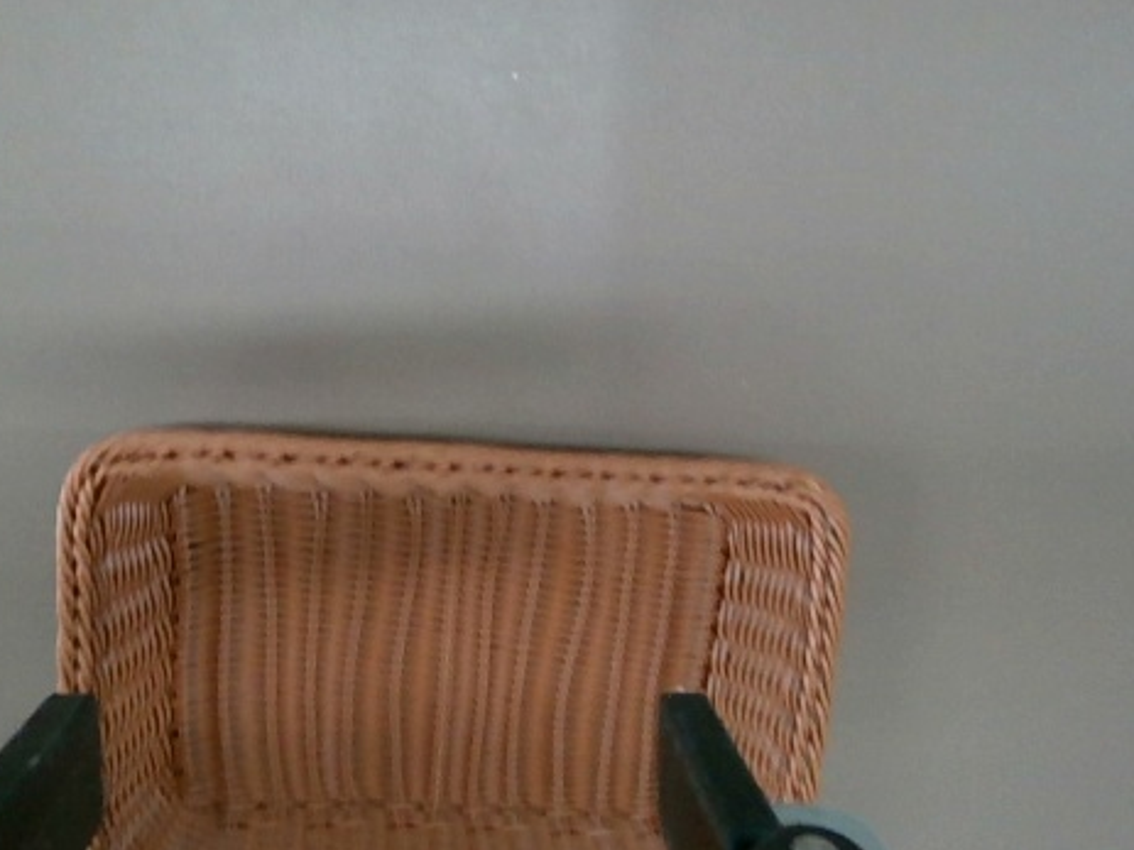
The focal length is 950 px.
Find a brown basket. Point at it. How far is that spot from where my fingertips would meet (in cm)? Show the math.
Where the fingertips would meet: pixel (381, 715), depth ≈ 16.4 cm
Brown basket: pixel (380, 662), depth ≈ 47.4 cm
Forward = object depth - fingertip depth = 47.4 - 16.4 = 31.0 cm
Right of the fingertips ≈ -2.0 cm
Down from the fingertips ≈ 9.1 cm
Total distance = √(forward² + right² + down²) = √(31.0² + (-2.0)² + 9.1²) = 32.4 cm
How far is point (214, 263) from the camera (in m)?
0.441
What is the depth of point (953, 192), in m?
0.455
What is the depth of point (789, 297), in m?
0.459
